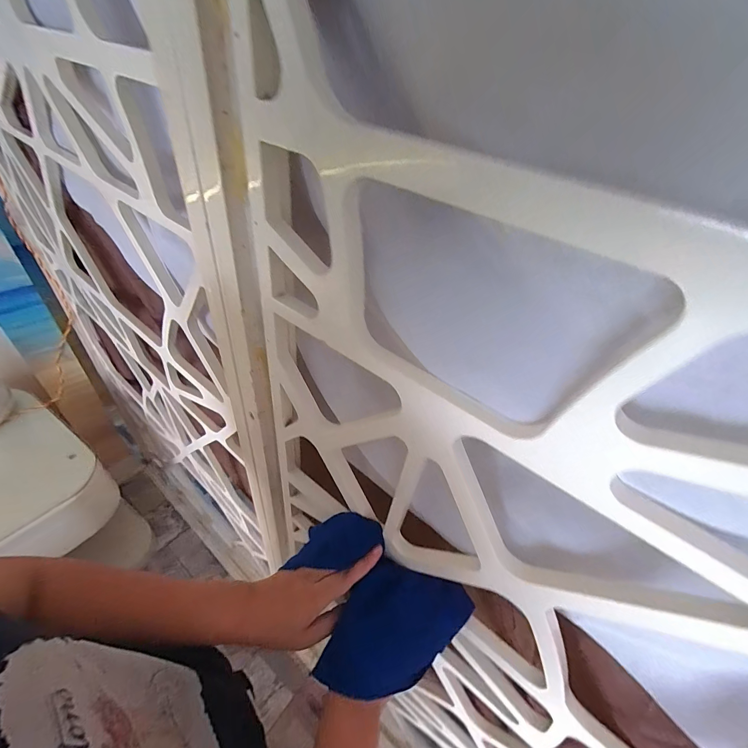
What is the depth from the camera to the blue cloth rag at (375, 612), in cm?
40.5
